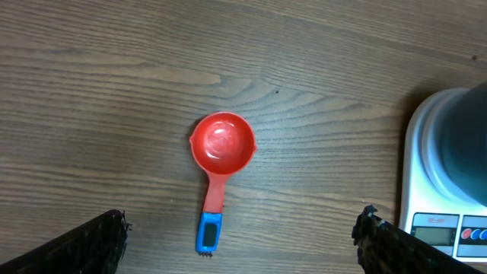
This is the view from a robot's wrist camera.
The blue handle, left of the hand or right of it?
Answer:
Left
teleop check: sideways distance from claw to the white scale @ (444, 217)?
Answer:
Right by 24.7 cm
The blue handle: how far in front of the fingers, along the direction the hand points?
Answer:
12.1 cm
How far forward, along the gripper's axis, is the white scale from the tips of the jaws?
Answer:
15.8 cm
